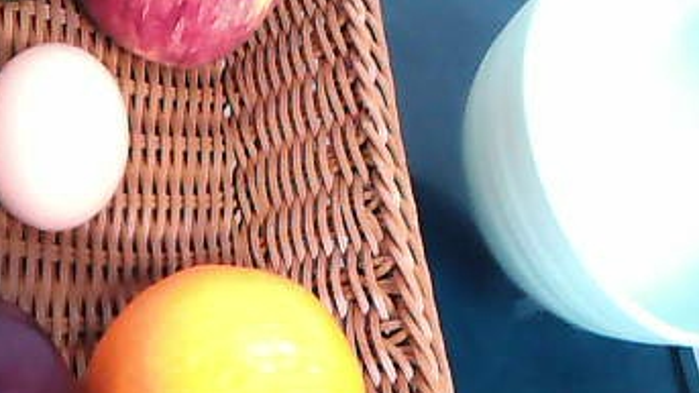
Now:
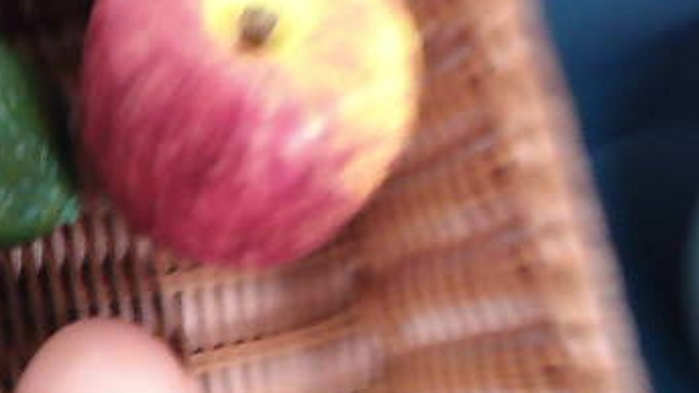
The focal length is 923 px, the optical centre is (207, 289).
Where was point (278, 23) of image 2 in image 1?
out of view
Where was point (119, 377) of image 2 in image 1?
[83, 70]
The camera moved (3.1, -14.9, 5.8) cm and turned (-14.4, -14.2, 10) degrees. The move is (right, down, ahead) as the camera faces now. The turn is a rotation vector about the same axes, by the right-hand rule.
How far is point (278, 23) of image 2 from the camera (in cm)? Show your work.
Match in image 1: out of view, so can't triangulate
Depth ≈ 17.9 cm
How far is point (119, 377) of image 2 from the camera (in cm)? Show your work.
Match in image 1: (83, 70)
Lens distortion: small
Corrected for the turn = (83, 70) rotated by (14.4, 14.2, -10) degrees = (251, -186)
Disparity in y = -186 − 377 = -563 px
Pixels from centre = -186 − 289 = -475 px
Depth = (focal length × move down − pixels from centre × move ahead) / disparity = (923 × (-14.9) − (-475) × 5.8) / (-563) = (-13752.7 − (-2755)) / (-563) = -10997.7 / (-563) = 19.5 cm
